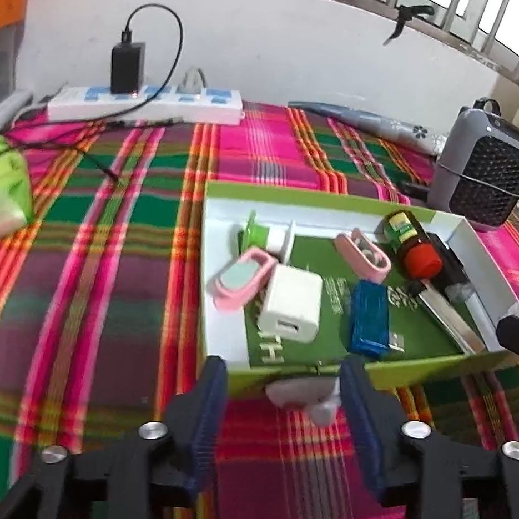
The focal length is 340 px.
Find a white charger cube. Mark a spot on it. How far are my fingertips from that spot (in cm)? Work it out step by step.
Where the fingertips would meet: at (279, 365), depth ~ 13.1 cm
White charger cube: at (290, 313), depth ~ 18.6 cm
Ahead = object depth - fingertip depth = 18.6 - 13.1 = 5.5 cm
Right of the fingertips ~ 0.5 cm
Down from the fingertips ~ -1.5 cm
Distance = sqrt(ahead**2 + right**2 + down**2) = sqrt(5.5**2 + 0.5**2 + (-1.5)**2) = 5.7 cm
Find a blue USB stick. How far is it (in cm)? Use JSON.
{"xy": [367, 318], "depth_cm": 20.5}
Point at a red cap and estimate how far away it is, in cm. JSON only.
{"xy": [423, 262], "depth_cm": 24.7}
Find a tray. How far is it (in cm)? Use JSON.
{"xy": [221, 253], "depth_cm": 23.4}
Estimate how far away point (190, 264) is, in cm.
22.2
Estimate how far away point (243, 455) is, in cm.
14.9
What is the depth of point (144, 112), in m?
0.354
